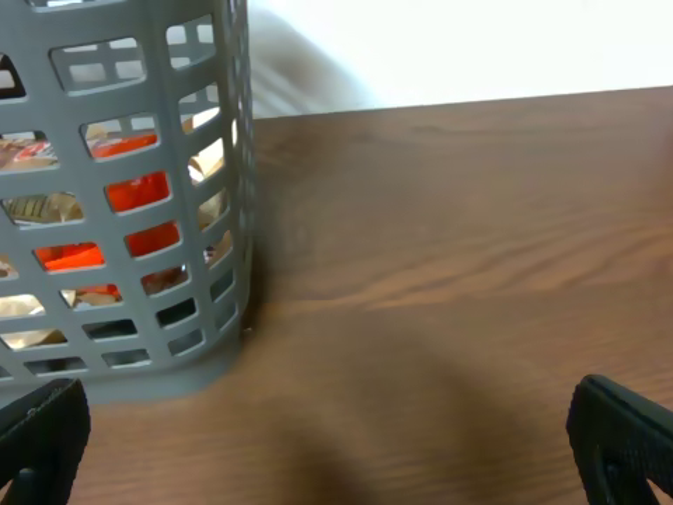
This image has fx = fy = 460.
Query: Where along the depth axis is the surface at [89, 244], counting from the camera? (in centimetres) Leave out the unit.
Result: 18.0
Query: Where along the depth axis is the surface at [254, 410], counting from the camera? (in centimetres) Leave out the unit.
Result: 25.7
Query: Where along the depth axis is the surface at [642, 463], counting from the camera? (in centimetres) Leave out the unit.
Result: 7.3
Query: Where along the depth axis is the surface at [27, 84], counting from the camera? (in centimetres) Leave out the unit.
Result: 13.0
Query: Where along the depth axis is the surface at [126, 62], counting from the camera? (in centimetres) Leave out the unit.
Result: 35.8
Query: Where along the depth axis is the surface at [226, 298], counting from the camera? (in centimetres) Leave out the unit.
Result: 23.6
Query: Find the distance between the surface at [393, 282] and the camera. (in centimetres) Leave out the unit.
Result: 33.6
